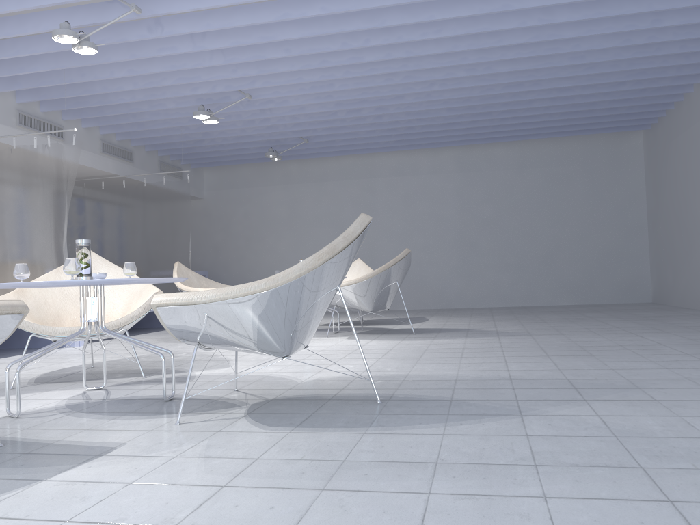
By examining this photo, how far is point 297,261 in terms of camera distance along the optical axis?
32.9 ft

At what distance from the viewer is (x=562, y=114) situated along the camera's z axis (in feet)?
25.5

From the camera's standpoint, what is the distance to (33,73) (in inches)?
227

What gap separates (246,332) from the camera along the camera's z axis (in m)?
2.16

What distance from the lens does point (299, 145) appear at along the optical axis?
29.1 ft

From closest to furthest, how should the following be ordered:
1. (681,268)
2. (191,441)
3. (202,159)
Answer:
(191,441) → (681,268) → (202,159)

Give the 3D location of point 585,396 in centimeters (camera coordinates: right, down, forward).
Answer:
(92, 52, 238)

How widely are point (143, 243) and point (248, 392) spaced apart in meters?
5.52

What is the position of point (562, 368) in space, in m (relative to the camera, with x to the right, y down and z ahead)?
(1.08, 0.54, 3.10)

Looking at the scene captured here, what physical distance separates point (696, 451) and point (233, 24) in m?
4.18

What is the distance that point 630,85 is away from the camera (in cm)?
661

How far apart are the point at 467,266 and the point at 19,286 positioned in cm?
776

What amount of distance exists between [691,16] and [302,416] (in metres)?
4.71

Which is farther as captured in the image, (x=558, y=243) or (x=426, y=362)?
(x=558, y=243)

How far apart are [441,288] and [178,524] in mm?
8461

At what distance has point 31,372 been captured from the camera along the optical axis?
12.3 feet

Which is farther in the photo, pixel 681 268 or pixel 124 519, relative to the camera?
pixel 681 268

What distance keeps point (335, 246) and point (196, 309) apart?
1.78ft

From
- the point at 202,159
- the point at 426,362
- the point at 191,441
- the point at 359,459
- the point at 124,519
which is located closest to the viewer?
the point at 124,519

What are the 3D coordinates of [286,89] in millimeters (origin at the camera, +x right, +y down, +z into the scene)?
(-668, -1812, 6337)

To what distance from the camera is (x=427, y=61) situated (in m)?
5.68

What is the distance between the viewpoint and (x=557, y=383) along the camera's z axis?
2.68 m

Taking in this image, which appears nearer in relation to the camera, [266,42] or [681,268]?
[266,42]
